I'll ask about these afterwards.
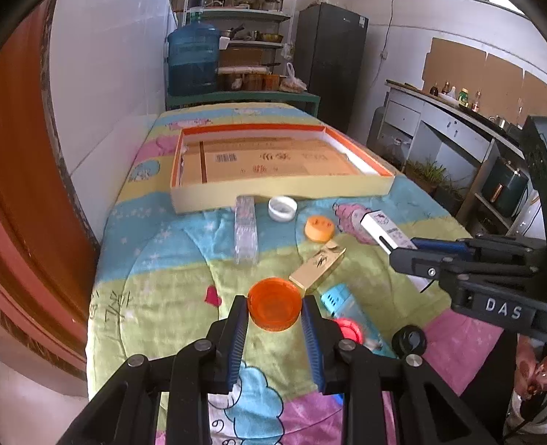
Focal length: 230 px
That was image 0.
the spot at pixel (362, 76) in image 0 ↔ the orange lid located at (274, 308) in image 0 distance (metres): 2.69
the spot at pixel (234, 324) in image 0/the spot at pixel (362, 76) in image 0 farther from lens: spot at pixel (362, 76) in image 0
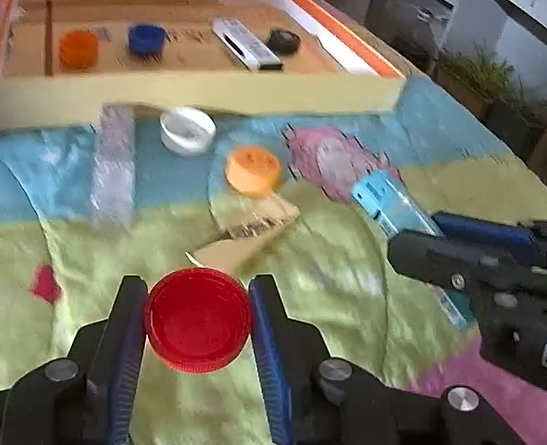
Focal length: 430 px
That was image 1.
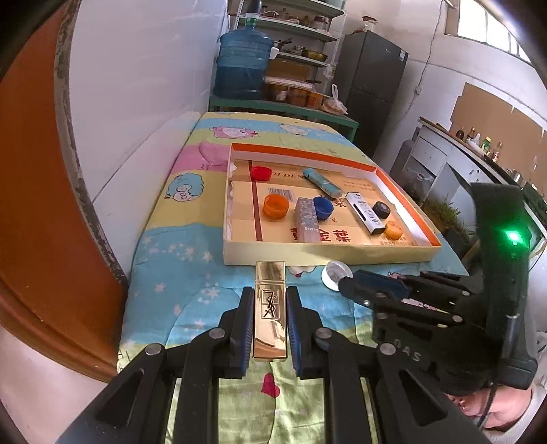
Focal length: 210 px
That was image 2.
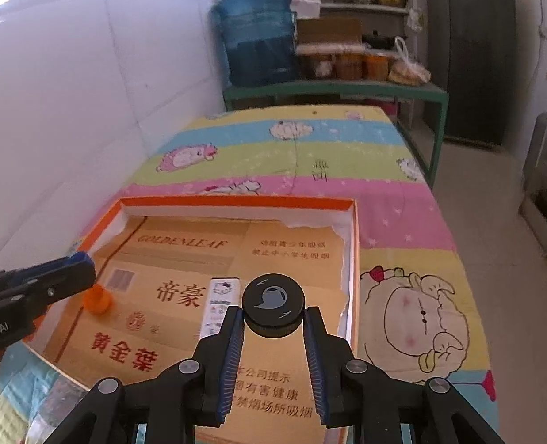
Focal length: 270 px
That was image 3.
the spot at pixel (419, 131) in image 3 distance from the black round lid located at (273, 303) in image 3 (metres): 2.14
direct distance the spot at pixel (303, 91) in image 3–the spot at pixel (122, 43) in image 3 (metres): 0.62
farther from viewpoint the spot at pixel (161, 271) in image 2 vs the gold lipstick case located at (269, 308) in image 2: spot at pixel (161, 271) in image 2
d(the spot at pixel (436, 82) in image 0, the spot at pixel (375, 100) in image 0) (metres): 0.78
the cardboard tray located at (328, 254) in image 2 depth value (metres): 0.20
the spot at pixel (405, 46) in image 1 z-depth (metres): 1.61
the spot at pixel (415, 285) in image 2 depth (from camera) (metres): 0.14
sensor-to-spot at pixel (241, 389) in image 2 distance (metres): 0.12
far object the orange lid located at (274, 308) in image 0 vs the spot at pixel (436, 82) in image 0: spot at pixel (436, 82) in image 0
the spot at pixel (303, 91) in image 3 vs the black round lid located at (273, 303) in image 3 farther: spot at pixel (303, 91) in image 3
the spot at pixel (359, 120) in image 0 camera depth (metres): 2.22
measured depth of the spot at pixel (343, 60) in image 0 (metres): 1.73
